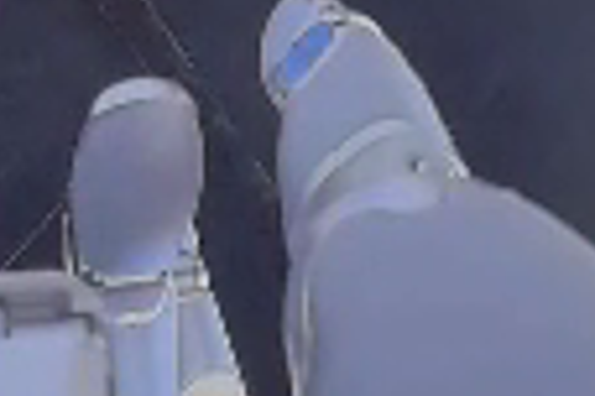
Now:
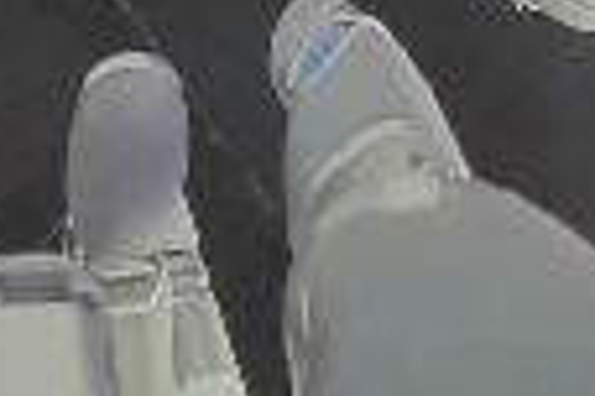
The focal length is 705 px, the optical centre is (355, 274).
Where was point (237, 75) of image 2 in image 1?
[244, 58]
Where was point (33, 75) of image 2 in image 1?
[44, 55]
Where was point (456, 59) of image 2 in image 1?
[461, 53]
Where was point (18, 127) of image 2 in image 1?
[28, 103]
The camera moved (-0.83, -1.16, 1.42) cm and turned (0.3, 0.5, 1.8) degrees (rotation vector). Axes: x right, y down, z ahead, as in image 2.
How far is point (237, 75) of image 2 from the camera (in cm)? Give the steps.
In image 1: (244, 58)
Lens distortion: too large to triangulate
Estimated depth ≈ 107.0 cm
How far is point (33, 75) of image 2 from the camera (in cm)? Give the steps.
In image 1: (44, 55)
Lens distortion: too large to triangulate
Estimated depth ≈ 87.1 cm
